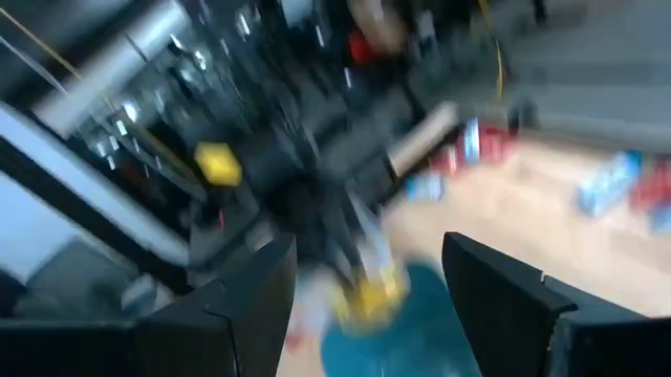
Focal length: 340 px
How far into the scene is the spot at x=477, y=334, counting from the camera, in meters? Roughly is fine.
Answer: 0.08
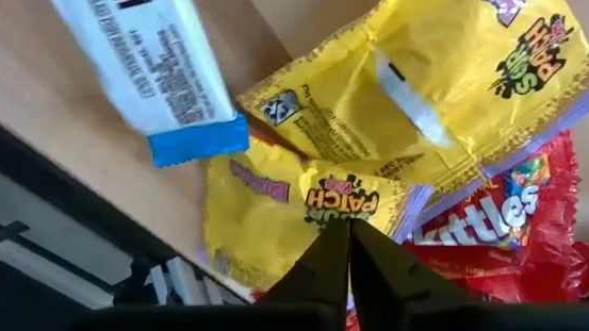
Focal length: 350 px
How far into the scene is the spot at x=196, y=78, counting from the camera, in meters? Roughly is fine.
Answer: 0.10
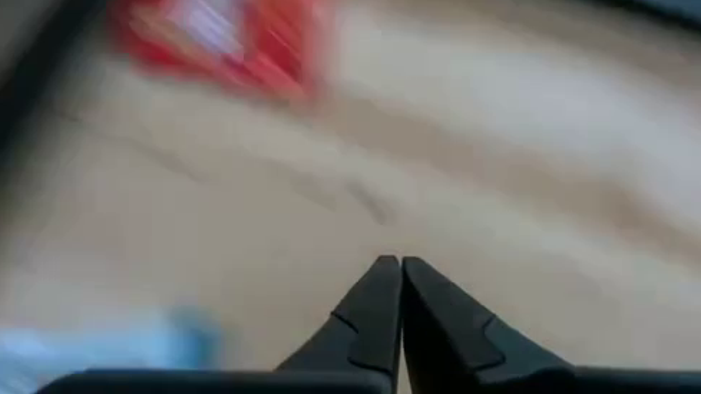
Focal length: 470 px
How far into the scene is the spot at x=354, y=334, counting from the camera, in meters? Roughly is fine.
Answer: 0.07
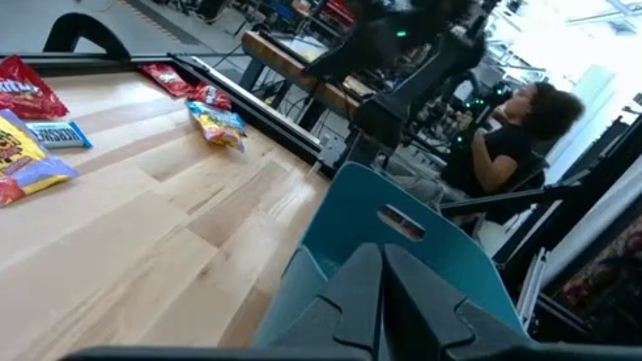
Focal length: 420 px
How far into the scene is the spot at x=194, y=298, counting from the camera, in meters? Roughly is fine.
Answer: 0.34
